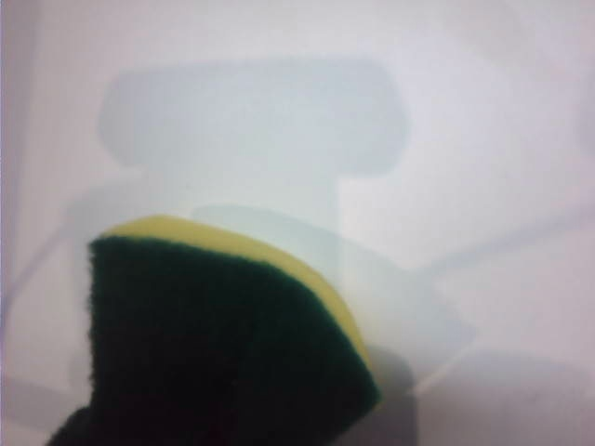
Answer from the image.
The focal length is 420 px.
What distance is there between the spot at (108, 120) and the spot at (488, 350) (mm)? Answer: ~117 mm
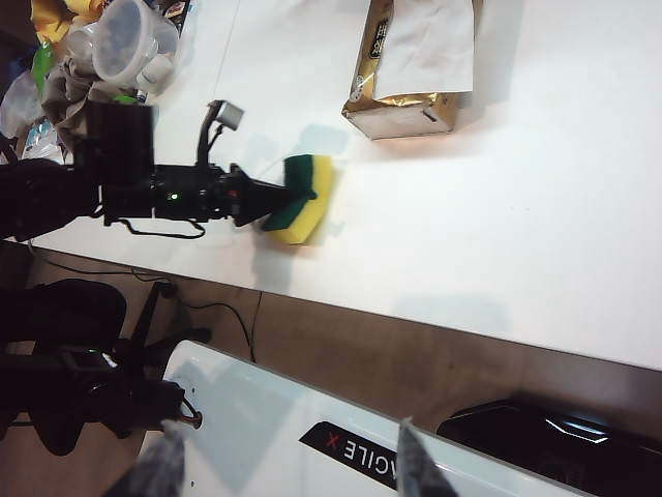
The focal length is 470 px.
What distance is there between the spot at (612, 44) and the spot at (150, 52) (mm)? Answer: ~738 mm
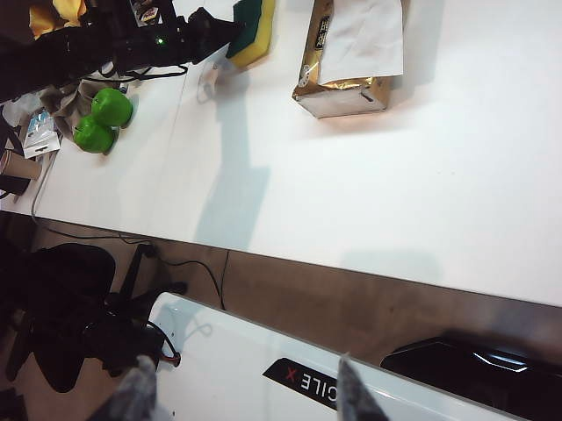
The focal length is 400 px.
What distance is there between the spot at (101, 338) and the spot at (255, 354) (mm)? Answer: ~198 mm
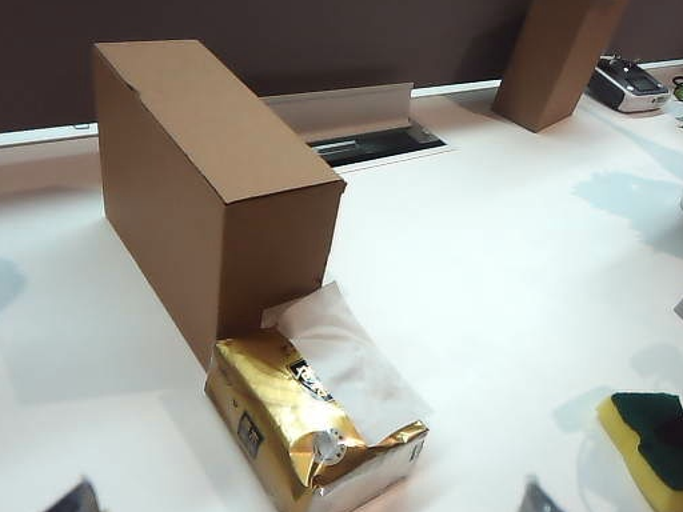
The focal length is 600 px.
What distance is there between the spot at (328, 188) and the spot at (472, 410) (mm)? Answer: ~233 mm
